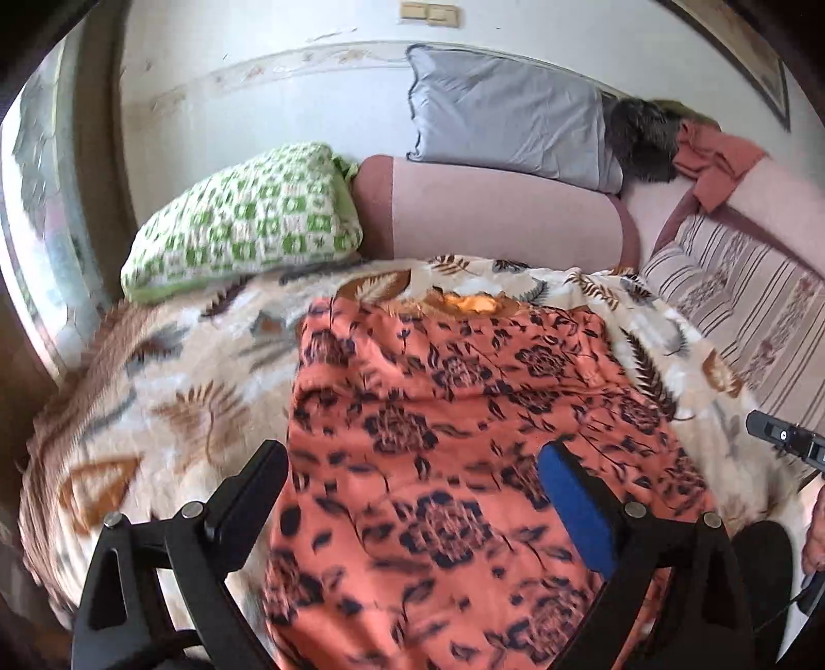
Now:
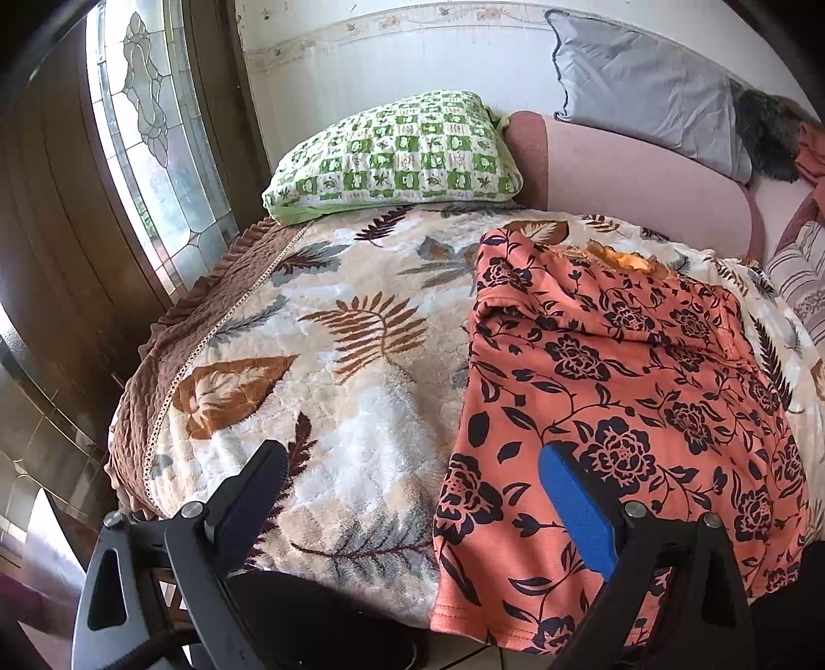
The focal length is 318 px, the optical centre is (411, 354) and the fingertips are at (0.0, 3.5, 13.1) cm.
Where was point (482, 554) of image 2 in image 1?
[312, 635]
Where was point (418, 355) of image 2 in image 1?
[238, 451]
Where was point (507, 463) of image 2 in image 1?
[322, 552]
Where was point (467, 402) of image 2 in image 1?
[280, 496]
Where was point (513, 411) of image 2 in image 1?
[324, 499]
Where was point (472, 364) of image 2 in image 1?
[288, 453]
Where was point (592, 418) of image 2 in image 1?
[410, 495]
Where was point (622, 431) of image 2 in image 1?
[446, 504]
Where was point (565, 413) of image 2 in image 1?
[380, 495]
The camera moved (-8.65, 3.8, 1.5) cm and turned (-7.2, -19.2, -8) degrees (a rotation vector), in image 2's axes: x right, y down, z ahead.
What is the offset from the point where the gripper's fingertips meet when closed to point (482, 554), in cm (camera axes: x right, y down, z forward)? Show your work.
Match in image 1: (312, 635)
Lens distortion: too large to triangulate
Depth by eye ≈ 17.7 cm
Right of the camera ≈ 4.7 cm
Down from the camera ≈ 13.4 cm
Offset = (right, down, depth) − fingertips = (4.7, 13.4, 17.7) − (0.0, 3.5, 13.1) = (4.7, 9.9, 4.6) cm
Between the fingers? no
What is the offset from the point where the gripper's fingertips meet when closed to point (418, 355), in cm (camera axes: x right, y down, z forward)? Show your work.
Match in image 1: (238, 451)
Lens distortion: too large to triangulate
Depth by eye ≈ 30.0 cm
Right of the camera = (x − centre x) × depth ÷ focal length = (418 − 411) × 30.0 ÷ 318 = 0.7 cm
Down from the camera = (y − centre y) × depth ÷ focal length = (355 − 354) × 30.0 ÷ 318 = 0.1 cm
Offset = (right, down, depth) − fingertips = (0.7, 0.1, 30.0) − (0.0, 3.5, 13.1) = (0.7, -3.4, 16.9) cm
Between the fingers? no
